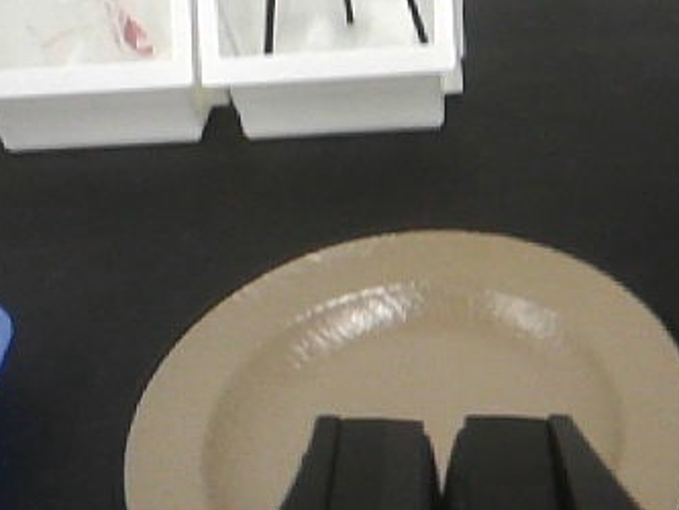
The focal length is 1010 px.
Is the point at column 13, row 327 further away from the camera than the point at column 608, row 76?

nope

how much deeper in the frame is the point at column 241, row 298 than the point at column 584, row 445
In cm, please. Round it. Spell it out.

thirty-five centimetres

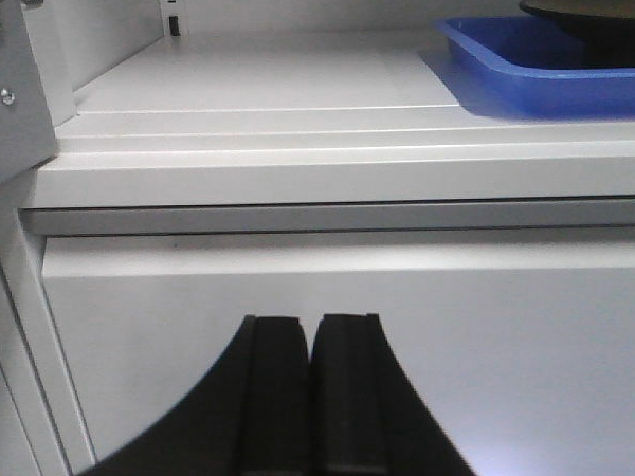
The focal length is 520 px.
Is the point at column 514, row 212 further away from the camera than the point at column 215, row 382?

yep

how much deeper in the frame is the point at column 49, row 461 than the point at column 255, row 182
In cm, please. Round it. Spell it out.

ten centimetres

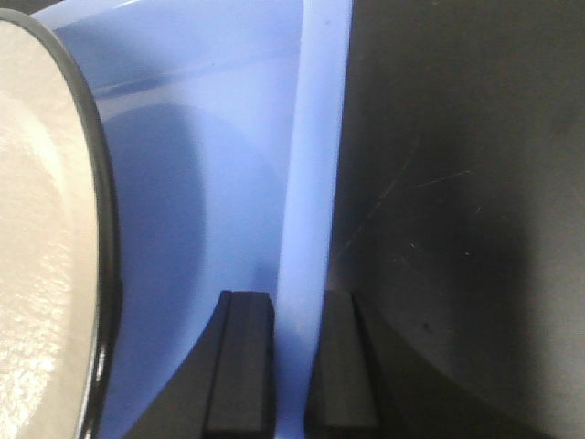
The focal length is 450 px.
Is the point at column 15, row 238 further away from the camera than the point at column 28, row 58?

yep

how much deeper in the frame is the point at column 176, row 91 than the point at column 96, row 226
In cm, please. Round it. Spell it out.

ten centimetres

